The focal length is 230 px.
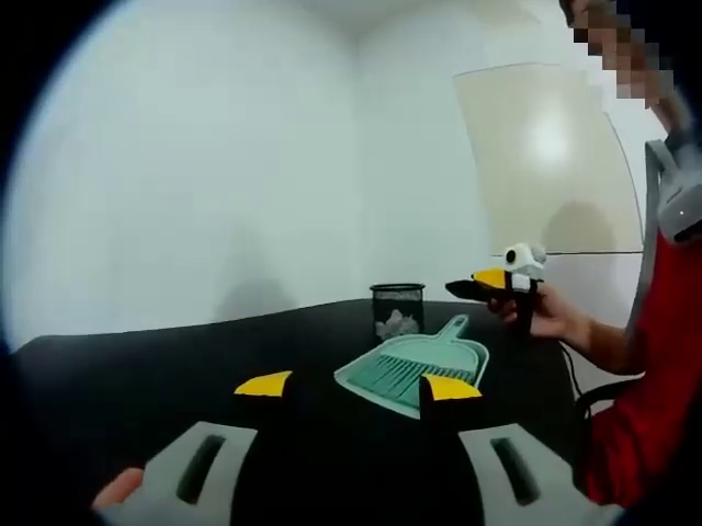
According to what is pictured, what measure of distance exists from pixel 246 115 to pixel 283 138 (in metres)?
0.16

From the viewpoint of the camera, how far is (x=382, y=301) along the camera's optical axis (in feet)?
1.17

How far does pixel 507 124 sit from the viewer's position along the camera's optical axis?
1.862ft

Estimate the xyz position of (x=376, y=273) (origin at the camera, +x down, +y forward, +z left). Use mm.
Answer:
(24, 941, -79)

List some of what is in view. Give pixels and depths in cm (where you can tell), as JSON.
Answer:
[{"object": "black table", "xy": [133, 362]}, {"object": "black mesh bin", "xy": [397, 310]}, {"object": "green dustpan", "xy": [415, 366], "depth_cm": 23.4}]

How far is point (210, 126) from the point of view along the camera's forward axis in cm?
46.9

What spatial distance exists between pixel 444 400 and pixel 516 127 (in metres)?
0.88

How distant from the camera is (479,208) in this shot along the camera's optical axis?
2.239ft

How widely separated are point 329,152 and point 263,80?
41.1 centimetres

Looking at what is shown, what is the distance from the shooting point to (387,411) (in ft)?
0.56

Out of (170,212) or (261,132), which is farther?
(261,132)

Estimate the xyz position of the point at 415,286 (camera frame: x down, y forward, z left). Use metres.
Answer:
(0.030, 0.357, -0.091)

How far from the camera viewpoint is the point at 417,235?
0.83m

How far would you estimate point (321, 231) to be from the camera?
836mm

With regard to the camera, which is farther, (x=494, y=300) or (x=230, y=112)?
(x=230, y=112)

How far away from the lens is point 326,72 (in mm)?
802

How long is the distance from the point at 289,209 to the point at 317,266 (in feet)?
0.74

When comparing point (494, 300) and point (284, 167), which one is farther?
point (284, 167)
